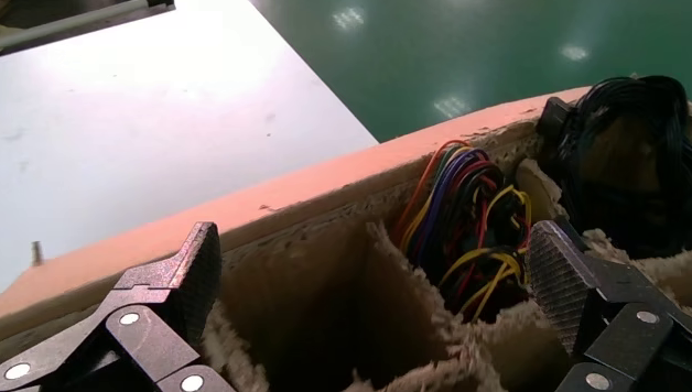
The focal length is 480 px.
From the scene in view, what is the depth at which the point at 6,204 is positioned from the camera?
1.923ft

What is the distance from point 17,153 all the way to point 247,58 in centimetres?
35.6

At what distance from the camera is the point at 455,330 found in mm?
210

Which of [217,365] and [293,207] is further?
[293,207]

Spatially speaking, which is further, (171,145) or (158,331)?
(171,145)

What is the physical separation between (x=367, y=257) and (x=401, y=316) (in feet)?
0.125

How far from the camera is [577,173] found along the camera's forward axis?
0.257 m

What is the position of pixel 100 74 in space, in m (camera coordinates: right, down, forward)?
(-0.386, -0.192, 0.755)

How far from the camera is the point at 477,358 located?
20.3 centimetres

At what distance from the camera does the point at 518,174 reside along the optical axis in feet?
0.877

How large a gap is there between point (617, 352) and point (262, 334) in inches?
8.24

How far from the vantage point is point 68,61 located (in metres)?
0.779

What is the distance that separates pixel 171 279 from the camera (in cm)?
11.7

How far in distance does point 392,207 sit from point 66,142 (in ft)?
1.905

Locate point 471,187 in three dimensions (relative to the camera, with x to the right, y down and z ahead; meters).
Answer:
(0.062, -0.004, 0.238)

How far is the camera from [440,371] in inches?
7.85

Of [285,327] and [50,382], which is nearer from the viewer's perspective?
[50,382]

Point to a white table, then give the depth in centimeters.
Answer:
(90, 118), 68.9 centimeters
